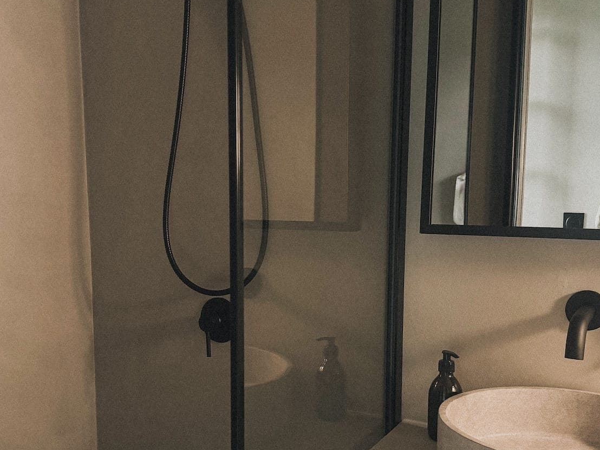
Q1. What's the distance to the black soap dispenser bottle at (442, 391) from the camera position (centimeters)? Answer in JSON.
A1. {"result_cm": 159}

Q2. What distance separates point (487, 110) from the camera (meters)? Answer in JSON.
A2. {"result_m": 1.57}

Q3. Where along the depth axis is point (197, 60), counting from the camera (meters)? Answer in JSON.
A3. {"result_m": 1.88}

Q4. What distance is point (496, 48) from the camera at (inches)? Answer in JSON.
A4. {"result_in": 61}

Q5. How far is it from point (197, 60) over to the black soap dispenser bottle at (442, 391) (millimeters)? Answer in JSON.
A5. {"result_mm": 893}

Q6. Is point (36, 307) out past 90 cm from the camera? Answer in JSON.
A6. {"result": true}

